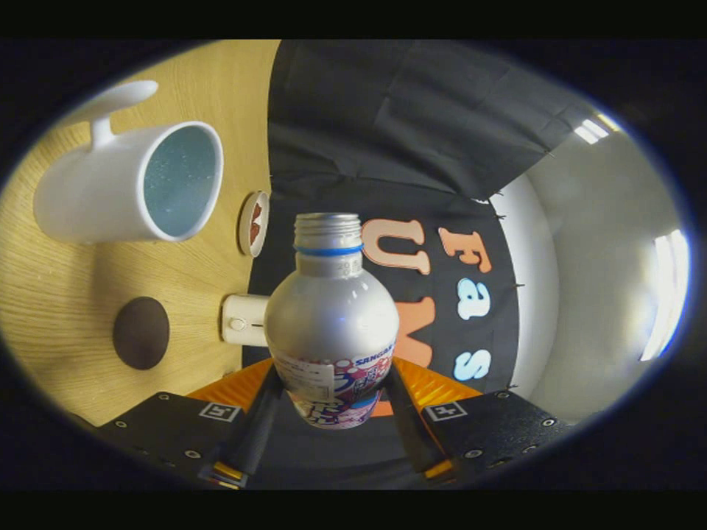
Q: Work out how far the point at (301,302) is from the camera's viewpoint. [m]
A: 0.094 m
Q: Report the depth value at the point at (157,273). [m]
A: 0.194 m
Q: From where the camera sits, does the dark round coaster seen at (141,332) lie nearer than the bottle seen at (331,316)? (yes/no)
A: no
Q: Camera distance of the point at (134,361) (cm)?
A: 13.6 cm
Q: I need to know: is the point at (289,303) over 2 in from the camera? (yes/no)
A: yes
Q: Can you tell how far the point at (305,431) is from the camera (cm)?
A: 64.2 cm
